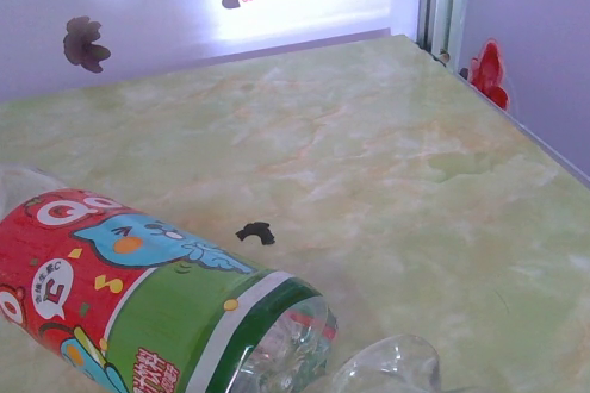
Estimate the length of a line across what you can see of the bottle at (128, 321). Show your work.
Real size ≈ 5.7 cm
Edges: (102, 385), (170, 225)
Apparent size = √((170 - 102)² + (385 - 225)²) = 174 px
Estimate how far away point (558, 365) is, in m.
0.189
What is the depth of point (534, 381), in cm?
18.4
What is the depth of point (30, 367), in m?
0.189
